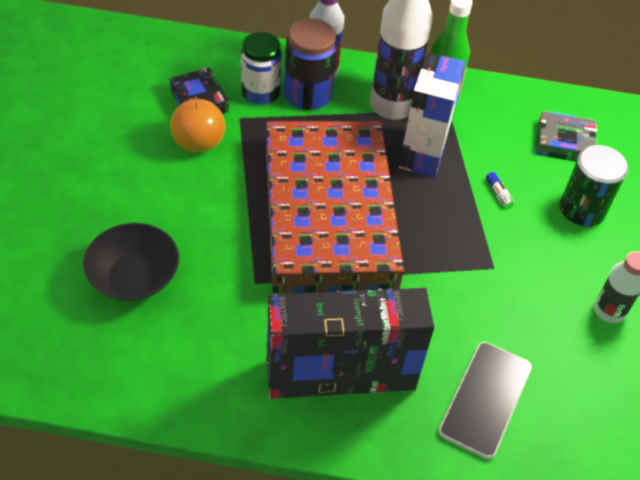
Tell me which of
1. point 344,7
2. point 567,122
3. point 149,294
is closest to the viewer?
point 149,294

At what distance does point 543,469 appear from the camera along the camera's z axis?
1.155 metres

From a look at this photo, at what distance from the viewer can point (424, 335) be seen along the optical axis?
3.612 ft

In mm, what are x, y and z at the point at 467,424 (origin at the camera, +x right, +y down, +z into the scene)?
(190, 237, 1177)

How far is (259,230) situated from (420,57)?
37.2cm

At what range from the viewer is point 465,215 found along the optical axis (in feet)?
4.597

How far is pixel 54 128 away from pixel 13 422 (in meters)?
0.507

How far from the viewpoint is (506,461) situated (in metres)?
1.158

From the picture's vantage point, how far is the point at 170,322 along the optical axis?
1253 mm

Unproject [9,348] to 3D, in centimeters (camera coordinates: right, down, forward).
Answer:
(-41.1, 14.4, 121.2)

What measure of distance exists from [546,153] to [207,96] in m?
0.557

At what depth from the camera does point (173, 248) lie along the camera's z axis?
1.288 meters

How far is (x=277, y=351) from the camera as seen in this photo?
43.16 inches

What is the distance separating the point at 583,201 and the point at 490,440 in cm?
40.7

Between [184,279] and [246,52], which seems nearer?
[184,279]

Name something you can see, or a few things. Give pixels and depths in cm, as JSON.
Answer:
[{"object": "box", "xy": [564, 135], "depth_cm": 148.2}]

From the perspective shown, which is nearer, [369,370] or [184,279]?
[369,370]

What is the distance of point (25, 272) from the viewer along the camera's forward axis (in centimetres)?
128.8
